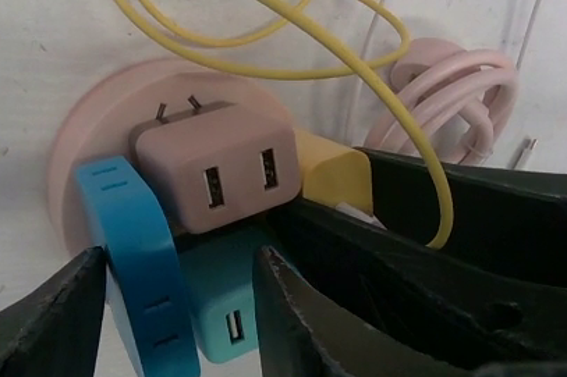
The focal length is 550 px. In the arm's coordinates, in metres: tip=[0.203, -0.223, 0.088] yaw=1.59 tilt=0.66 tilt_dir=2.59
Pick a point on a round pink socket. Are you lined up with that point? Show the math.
Round pink socket: at (98, 127)
Going straight down, the gripper lands at: (181, 255)
Gap right in the picture ≈ -0.010 m
Gap up in the picture ≈ 0.026 m
Picture right, in the arm's axes = (cos(yaw), sin(yaw)) = (cos(1.59), sin(1.59)) = (-0.019, 1.000)
Picture up, in the arm's axes = (-sin(yaw), cos(yaw)) = (-1.000, -0.019)
Move = gap right × picture right + gap up × picture up = -0.010 × (-0.019, 1.000) + 0.026 × (-1.000, -0.019) = (-0.026, -0.010) m
Target = tip + move = (0.203, -0.223) + (-0.026, -0.010) = (0.177, -0.233) m
Length of the move = √((-0.026)² + (-0.010)²) = 0.028 m
Lined up (within 0.02 m)? 0.028 ≥ 0.02, so no
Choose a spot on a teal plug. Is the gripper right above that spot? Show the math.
Teal plug: at (216, 259)
Going straight down, the gripper lands at: (181, 255)
Gap right in the picture ≈ 0.020 m
Gap up in the picture ≈ -0.013 m
Picture right, in the arm's axes = (cos(yaw), sin(yaw)) = (cos(1.59), sin(1.59)) = (-0.019, 1.000)
Picture up, in the arm's axes = (-sin(yaw), cos(yaw)) = (-1.000, -0.019)
Move = gap right × picture right + gap up × picture up = 0.020 × (-0.019, 1.000) + (-0.013) × (-1.000, -0.019) = (0.013, 0.020) m
Target = tip + move = (0.203, -0.223) + (0.013, 0.020) = (0.216, -0.203) m
Length of the move = √(0.013² + 0.020²) = 0.024 m
Lined up (within 0.02 m)? 0.024 ≥ 0.02, so no
